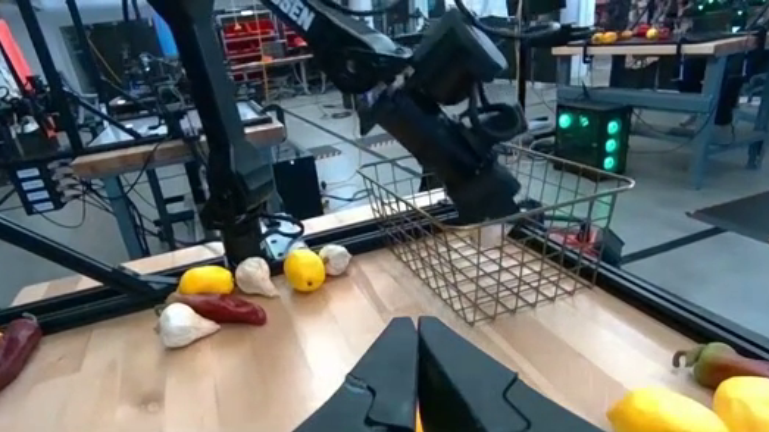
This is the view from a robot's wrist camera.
- the larger pale yellow fruit at (757, 410) left/right of gripper: right
- hand-cam up/down offset from the tool axis to the larger pale yellow fruit at (757, 410) (inches): down: 5.6
- the larger pale yellow fruit at (757, 410) forward offset from the gripper tips along the tool axis (inches): 6.3
